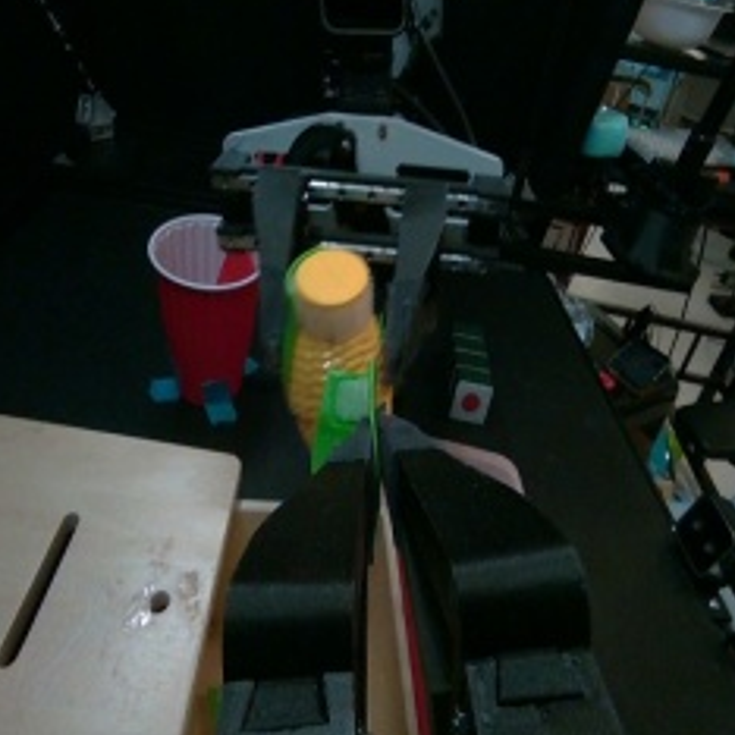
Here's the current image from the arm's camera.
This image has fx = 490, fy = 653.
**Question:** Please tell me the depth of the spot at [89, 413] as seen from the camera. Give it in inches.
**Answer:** ~14.9 in

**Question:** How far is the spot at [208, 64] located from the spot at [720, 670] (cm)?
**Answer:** ~75.5 cm

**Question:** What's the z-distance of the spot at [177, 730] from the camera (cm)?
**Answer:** ~17.4 cm

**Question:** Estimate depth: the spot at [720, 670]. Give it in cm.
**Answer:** ~34.4 cm

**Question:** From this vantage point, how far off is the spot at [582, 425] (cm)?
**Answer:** ~48.6 cm

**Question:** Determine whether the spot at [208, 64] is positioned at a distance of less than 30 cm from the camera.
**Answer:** no

